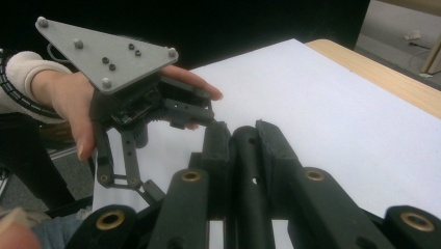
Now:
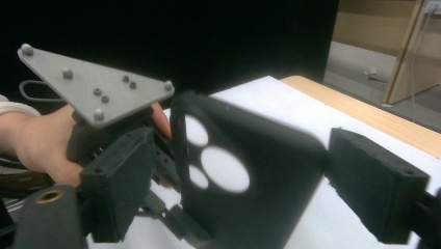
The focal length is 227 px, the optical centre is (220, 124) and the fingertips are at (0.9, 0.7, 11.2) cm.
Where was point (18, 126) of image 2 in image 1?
[52, 83]
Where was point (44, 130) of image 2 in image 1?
[71, 88]
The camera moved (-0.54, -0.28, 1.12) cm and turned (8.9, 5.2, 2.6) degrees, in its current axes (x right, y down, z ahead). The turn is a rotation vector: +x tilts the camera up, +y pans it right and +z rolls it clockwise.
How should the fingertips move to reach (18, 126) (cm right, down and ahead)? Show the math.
Match in image 1: (52, 83)
Lens distortion: small
With the camera's turn undone = (52, 83) rotated by (-8.9, -5.2, -2.6) degrees = (19, 126)
Parallax in x = 19 - 18 = 1 px, too small to triangulate
Depth ≈ 19.1 cm
Right of the camera ≈ -17.2 cm
Down from the camera ≈ 0.1 cm
From the fingertips = (right, down, depth) - fingertips = (-17.2, 0.1, 19.1) - (0.9, 0.7, 11.2) = (-18.1, -0.6, 7.9) cm
Is that point where the fingertips would close? no
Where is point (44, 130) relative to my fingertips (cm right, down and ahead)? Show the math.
Match in image 1: (71, 88)
Lens distortion: small
With the camera's turn undone = (71, 88) rotated by (-8.9, -5.2, -2.6) degrees = (41, 130)
Parallax in x = 41 - 44 = -3 px, too small to triangulate
Depth ≈ 17.5 cm
Right of the camera ≈ -13.8 cm
Down from the camera ≈ 0.4 cm
From the fingertips = (right, down, depth) - fingertips = (-13.8, 0.4, 17.5) - (0.9, 0.7, 11.2) = (-14.7, -0.3, 6.3) cm
Is that point where the fingertips would close? no
